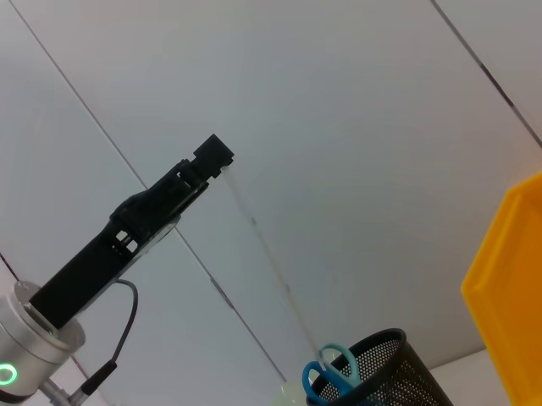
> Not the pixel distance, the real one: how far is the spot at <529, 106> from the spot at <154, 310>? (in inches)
21.4
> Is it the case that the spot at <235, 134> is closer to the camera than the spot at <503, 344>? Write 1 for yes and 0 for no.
0
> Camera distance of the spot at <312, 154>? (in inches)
20.4
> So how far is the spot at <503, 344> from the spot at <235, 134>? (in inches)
14.0
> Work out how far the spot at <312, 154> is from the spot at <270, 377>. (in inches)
12.3
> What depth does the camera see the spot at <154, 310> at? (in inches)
28.8
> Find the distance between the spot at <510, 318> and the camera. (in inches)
11.8
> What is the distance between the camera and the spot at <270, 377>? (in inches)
26.0
